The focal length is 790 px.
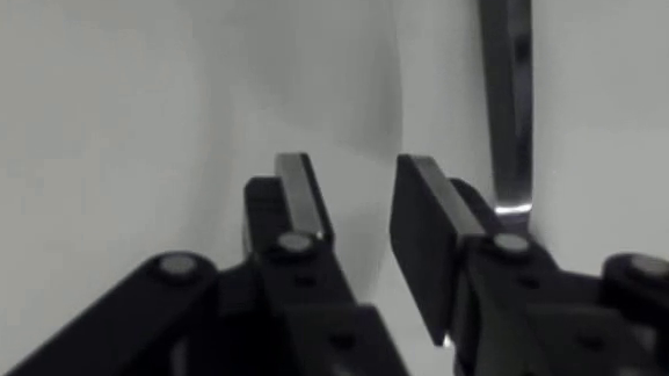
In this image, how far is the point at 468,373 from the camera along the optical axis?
12.9 centimetres

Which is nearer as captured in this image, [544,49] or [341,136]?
[341,136]

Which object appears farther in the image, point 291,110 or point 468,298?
point 291,110

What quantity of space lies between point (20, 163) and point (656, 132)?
172 mm

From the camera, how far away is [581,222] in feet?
0.775

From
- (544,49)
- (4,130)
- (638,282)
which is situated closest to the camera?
(638,282)

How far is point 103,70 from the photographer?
19.6 centimetres

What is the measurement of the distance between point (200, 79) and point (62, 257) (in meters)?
0.060

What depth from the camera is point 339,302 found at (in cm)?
11.2

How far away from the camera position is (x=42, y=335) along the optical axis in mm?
210

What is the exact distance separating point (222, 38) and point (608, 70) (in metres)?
0.105

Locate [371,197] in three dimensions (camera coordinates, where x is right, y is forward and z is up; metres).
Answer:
(0.009, 0.204, -0.002)

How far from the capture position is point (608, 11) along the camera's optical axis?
8.81 inches

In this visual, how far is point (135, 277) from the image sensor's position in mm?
116

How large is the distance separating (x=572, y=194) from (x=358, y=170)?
0.067 m

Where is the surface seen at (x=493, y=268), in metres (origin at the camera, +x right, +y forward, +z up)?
(0.023, 0.127, -0.012)

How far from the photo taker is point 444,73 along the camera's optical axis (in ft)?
0.724

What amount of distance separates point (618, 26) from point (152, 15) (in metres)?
0.125

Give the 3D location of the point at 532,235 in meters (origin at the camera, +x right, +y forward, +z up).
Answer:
(0.054, 0.235, -0.012)

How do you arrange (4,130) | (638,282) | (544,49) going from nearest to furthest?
1. (638,282)
2. (4,130)
3. (544,49)

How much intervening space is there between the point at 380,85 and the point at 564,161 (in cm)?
6.5

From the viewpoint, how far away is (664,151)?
0.236 meters

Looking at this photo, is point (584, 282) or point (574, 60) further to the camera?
point (574, 60)
